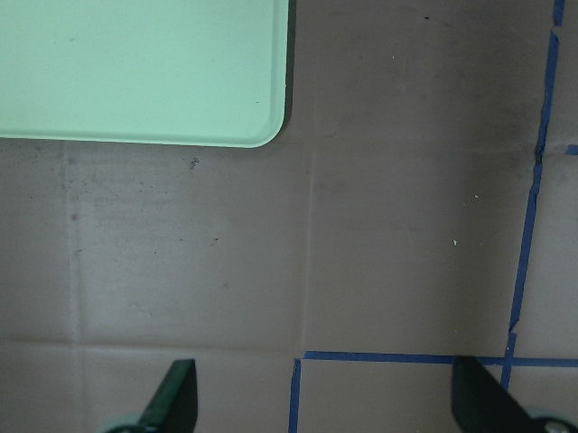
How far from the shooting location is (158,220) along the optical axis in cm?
43.9

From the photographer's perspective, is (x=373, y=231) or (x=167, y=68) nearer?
(x=167, y=68)

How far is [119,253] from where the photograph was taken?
446mm

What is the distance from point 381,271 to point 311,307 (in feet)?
0.28

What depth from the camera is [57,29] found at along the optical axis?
15.78 inches

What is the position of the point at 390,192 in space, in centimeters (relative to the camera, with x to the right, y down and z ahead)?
(10.0, -2.2, 43.6)

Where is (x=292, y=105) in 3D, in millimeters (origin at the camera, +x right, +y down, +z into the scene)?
(-2, -108, 418)

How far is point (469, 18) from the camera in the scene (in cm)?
40.5

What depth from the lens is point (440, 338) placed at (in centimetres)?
46.6

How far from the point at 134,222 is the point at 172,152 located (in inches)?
3.37

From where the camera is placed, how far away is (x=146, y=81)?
411 millimetres

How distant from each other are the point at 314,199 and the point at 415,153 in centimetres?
11.4

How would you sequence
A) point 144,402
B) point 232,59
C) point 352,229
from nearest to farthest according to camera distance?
point 232,59
point 352,229
point 144,402

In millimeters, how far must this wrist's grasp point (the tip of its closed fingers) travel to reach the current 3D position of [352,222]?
290

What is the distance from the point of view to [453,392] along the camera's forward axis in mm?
144

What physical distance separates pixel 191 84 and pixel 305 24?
0.414 feet

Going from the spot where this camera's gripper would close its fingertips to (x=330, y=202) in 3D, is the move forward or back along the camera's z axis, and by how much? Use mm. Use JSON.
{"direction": "forward", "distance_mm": 277}

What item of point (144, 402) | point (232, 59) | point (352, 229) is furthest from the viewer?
point (144, 402)

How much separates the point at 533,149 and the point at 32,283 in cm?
55.0

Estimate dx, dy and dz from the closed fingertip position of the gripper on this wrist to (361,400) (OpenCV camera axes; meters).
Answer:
(0.066, 0.155, 0.319)

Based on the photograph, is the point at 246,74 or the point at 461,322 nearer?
the point at 246,74

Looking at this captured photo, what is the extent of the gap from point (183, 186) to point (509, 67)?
1.147 feet

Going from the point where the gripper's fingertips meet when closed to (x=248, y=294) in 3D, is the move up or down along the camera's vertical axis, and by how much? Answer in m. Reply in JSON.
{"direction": "down", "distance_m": 0.028}

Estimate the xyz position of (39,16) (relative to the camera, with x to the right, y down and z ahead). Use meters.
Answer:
(-0.245, -0.190, 0.398)

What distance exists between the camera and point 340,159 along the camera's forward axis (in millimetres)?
429

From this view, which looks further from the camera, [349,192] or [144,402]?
[144,402]

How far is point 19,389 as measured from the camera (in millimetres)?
474
